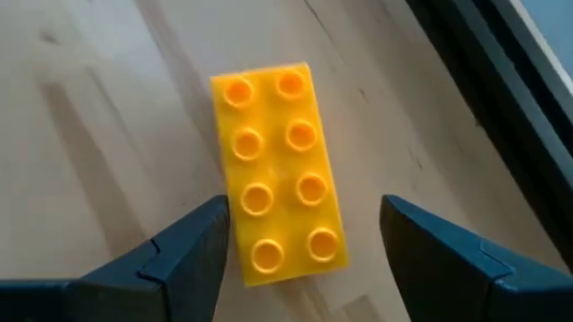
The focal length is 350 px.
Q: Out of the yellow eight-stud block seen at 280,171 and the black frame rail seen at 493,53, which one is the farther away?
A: black frame rail
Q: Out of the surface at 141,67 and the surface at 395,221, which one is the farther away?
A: surface at 141,67
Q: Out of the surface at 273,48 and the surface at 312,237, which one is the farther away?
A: surface at 273,48
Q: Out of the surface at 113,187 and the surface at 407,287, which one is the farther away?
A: surface at 113,187
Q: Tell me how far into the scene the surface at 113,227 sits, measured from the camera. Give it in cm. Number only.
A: 11.7
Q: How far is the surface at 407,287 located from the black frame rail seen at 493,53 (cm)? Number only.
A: 9.2
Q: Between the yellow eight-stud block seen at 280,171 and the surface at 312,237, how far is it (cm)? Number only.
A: 2.1
